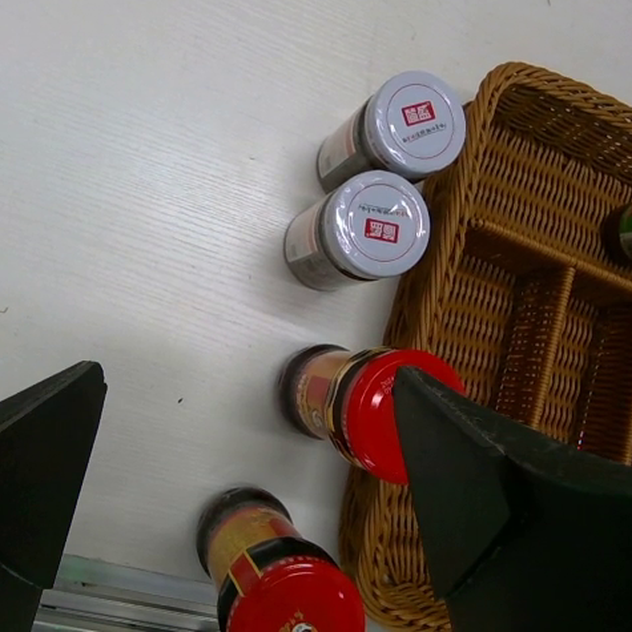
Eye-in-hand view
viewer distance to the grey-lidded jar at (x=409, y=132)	30.1cm
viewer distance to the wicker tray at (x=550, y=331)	36.8cm
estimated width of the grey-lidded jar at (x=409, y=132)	5.0cm
